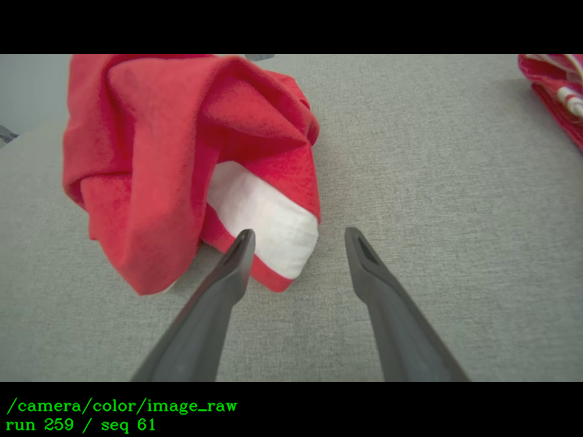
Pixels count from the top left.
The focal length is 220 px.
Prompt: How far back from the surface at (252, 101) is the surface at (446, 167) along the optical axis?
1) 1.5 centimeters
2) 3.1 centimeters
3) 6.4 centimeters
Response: 3

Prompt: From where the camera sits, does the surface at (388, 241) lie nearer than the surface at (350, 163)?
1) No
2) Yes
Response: 2

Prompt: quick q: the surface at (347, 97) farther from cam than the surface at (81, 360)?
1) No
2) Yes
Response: 2

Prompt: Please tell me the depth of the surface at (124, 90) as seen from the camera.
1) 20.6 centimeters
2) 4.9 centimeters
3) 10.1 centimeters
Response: 3

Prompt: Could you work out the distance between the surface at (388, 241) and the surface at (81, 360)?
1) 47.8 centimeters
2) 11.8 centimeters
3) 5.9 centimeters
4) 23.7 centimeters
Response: 4

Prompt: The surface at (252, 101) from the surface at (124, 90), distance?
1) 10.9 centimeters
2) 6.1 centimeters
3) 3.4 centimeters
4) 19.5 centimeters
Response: 2

